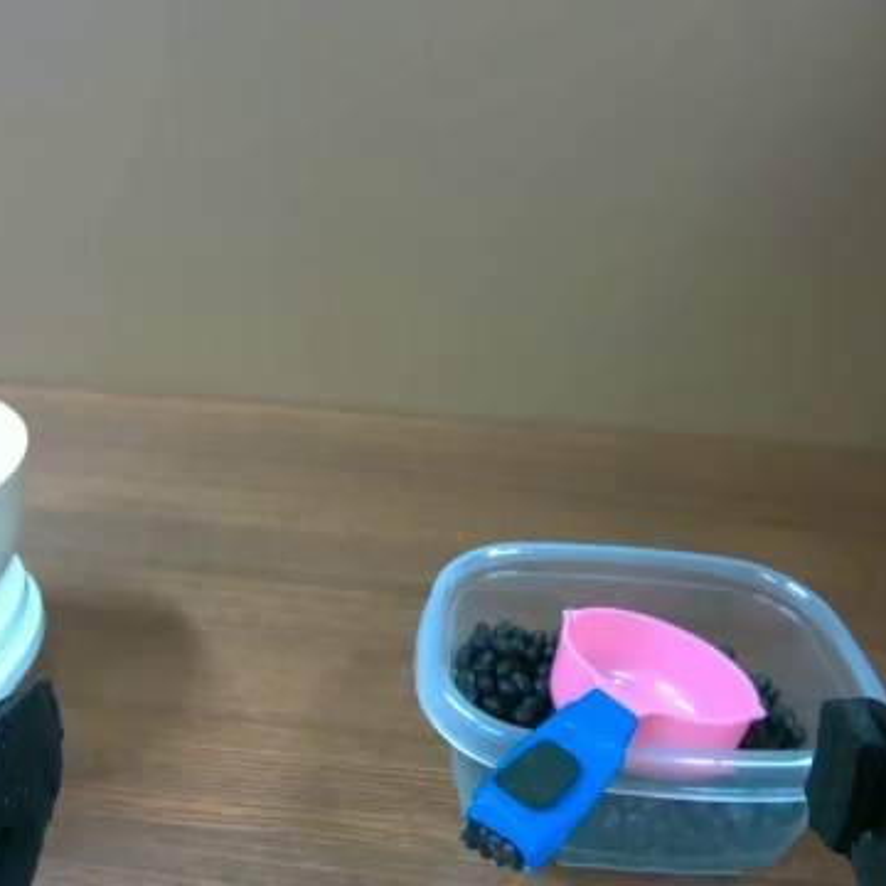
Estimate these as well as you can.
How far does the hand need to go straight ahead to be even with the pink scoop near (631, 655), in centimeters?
18.0cm
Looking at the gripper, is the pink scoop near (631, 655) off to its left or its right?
right
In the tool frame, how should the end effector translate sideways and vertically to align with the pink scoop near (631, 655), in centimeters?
7.0cm to the right / 13.6cm down
